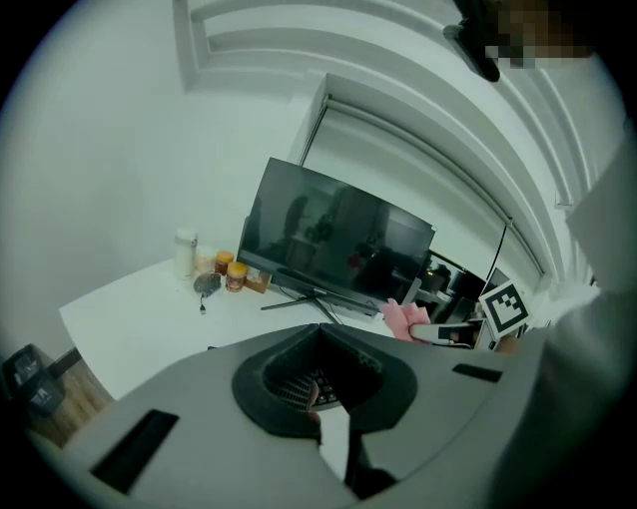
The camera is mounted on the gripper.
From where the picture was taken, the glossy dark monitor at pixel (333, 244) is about 47.1 centimeters away.
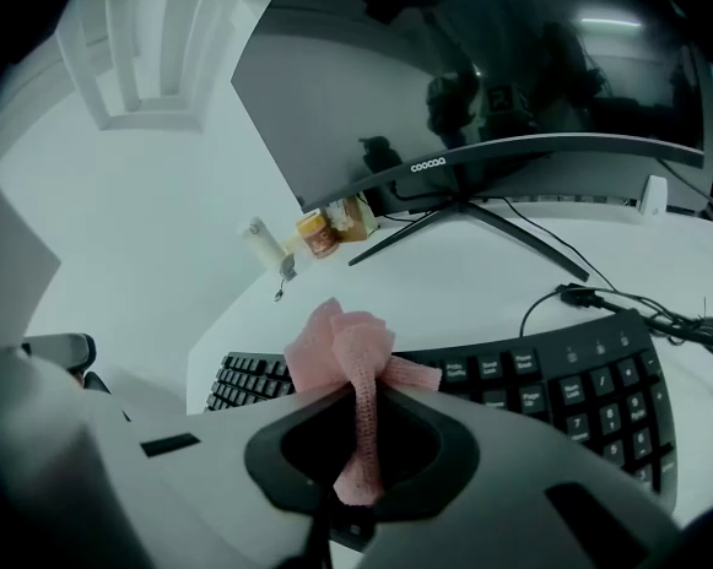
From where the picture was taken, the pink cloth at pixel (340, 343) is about 10.4 centimeters away.
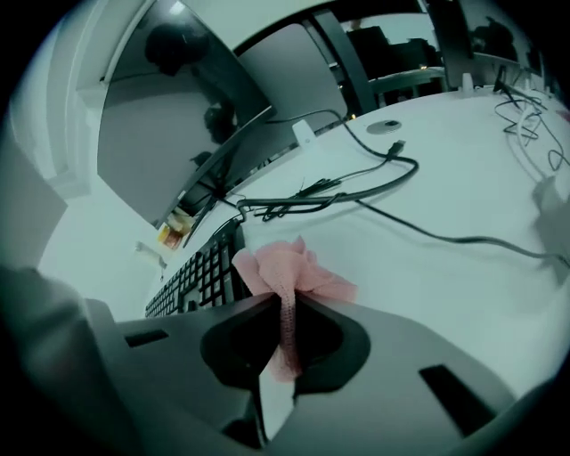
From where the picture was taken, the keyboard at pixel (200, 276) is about 16.1 centimeters away.
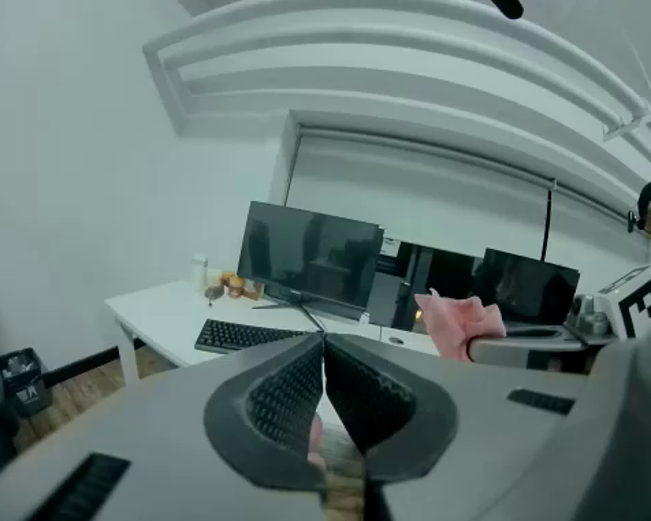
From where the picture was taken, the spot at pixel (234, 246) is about 114.5 centimeters away.
